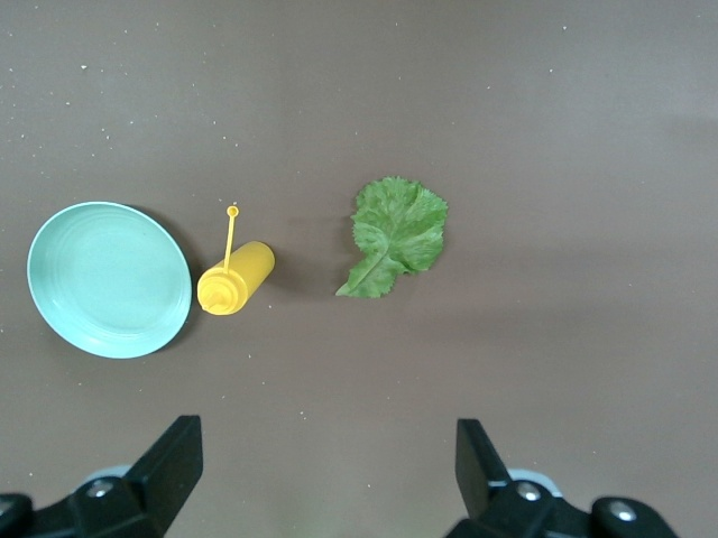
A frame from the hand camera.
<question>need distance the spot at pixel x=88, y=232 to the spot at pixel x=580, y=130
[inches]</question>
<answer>Roughly 23.9 in in a straight line.</answer>
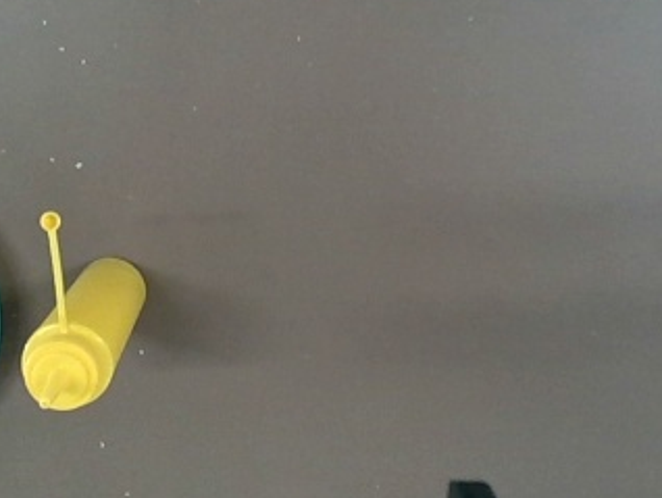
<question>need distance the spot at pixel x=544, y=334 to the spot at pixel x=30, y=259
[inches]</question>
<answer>Roughly 14.3 in in a straight line.</answer>
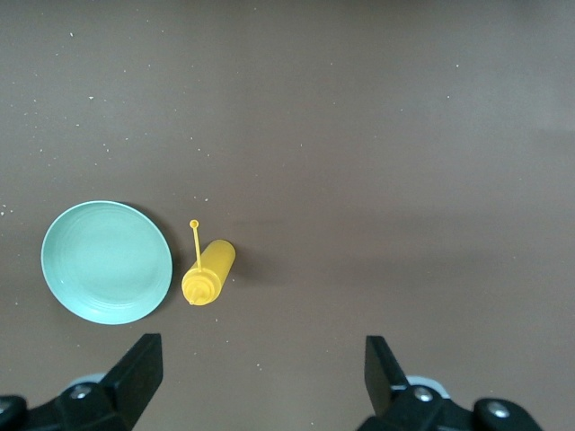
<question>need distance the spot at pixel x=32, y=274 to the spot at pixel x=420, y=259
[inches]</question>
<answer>Roughly 24.8 in in a straight line.</answer>
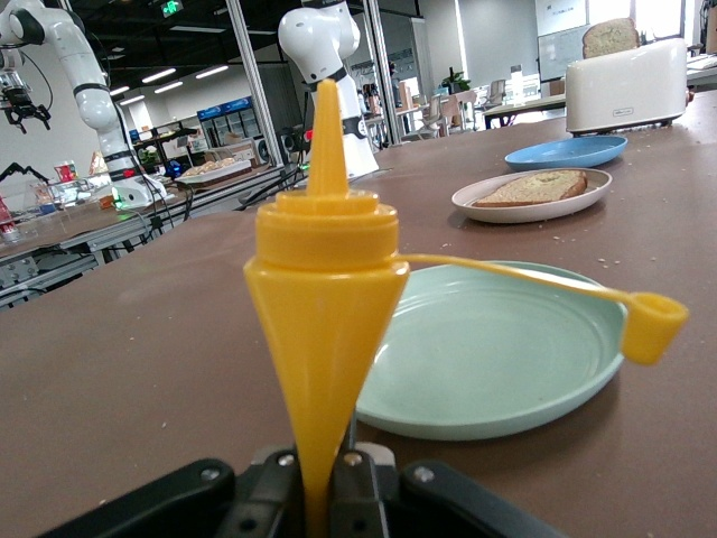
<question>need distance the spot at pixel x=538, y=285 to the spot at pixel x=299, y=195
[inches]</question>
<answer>Roughly 10.7 in in a straight line.</answer>
